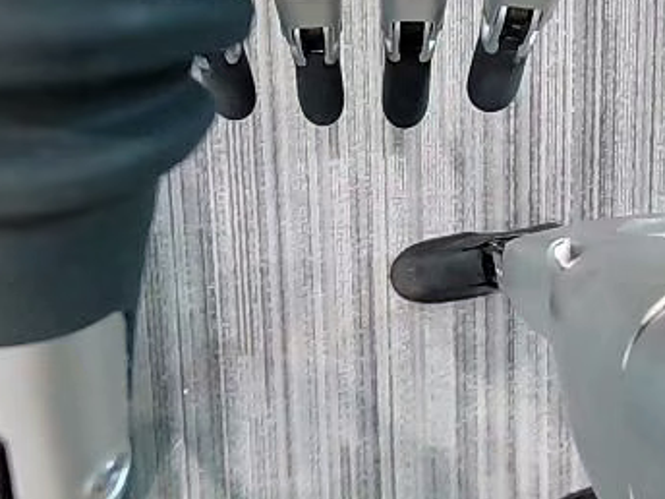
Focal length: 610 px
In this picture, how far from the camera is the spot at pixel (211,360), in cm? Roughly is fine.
64 centimetres
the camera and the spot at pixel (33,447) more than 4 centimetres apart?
yes
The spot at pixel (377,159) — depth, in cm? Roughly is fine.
59 centimetres
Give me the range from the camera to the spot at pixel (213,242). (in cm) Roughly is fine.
63 centimetres
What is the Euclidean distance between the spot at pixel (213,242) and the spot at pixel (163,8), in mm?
581 millimetres
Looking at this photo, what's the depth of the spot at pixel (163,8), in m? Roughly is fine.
0.06 metres
